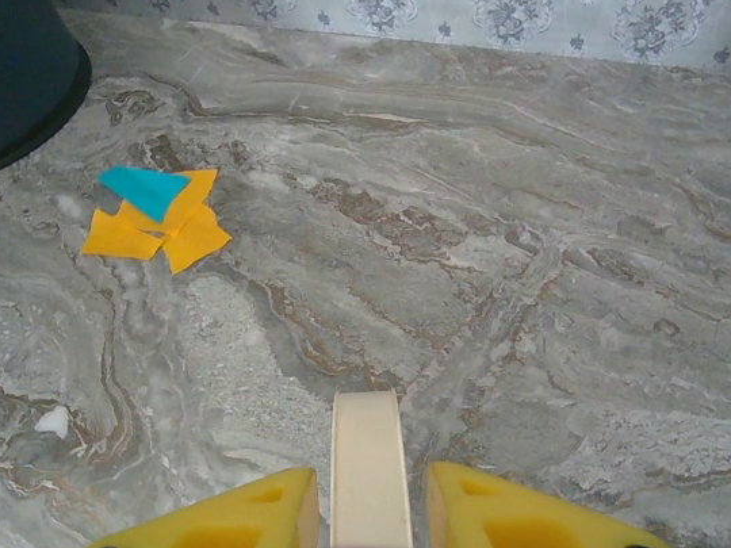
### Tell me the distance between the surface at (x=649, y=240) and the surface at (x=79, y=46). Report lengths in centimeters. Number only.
53.2

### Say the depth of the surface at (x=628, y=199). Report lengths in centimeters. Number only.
38.0

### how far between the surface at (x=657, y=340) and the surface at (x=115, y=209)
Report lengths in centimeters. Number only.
39.1

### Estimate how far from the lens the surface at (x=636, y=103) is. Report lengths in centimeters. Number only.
43.6

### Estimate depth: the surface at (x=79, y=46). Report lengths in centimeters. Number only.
51.3

